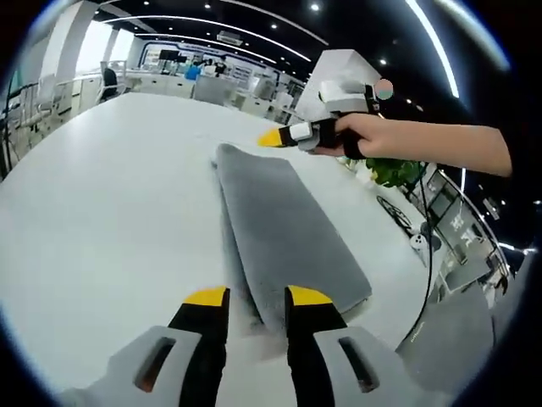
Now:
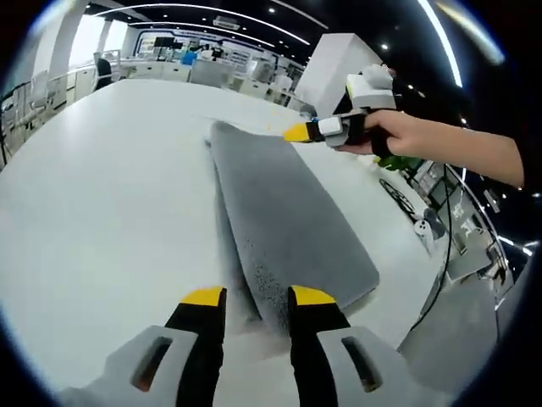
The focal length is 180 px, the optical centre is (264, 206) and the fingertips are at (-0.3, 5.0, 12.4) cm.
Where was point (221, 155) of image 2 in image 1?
[226, 177]
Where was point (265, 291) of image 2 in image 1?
[267, 299]
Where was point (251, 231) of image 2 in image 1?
[254, 247]
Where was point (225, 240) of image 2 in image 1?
[230, 254]
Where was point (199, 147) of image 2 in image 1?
[205, 167]
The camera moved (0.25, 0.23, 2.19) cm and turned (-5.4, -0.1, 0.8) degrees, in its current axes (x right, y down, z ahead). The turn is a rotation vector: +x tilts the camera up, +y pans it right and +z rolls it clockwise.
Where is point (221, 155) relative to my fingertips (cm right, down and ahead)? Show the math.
Match in image 1: (226, 177)
Lens distortion: small
Without the rotation = (226, 177) rotated by (5.4, 0.1, -0.8) degrees = (225, 160)
Disparity in y = 160 − 155 = 5 px, too small to triangulate
Estimated depth ≈ 24.9 cm
Right of the camera ≈ -6.3 cm
Down from the camera ≈ -7.3 cm
Offset = (right, down, depth) − fingertips = (-6.3, -7.3, 24.9) − (-0.3, 5.0, 12.4) = (-6.0, -12.3, 12.5) cm
If I closed now, would that point be between the fingertips? no
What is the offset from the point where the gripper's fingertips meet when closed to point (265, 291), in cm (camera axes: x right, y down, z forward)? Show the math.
Match in image 1: (267, 299)
Lens distortion: too large to triangulate
Estimated depth ≈ 13.2 cm
Right of the camera ≈ 0.1 cm
Down from the camera ≈ 6.8 cm
Offset = (right, down, depth) − fingertips = (0.1, 6.8, 13.2) − (-0.3, 5.0, 12.4) = (0.4, 1.8, 0.8) cm
If I closed now, would that point be between the fingertips? maybe
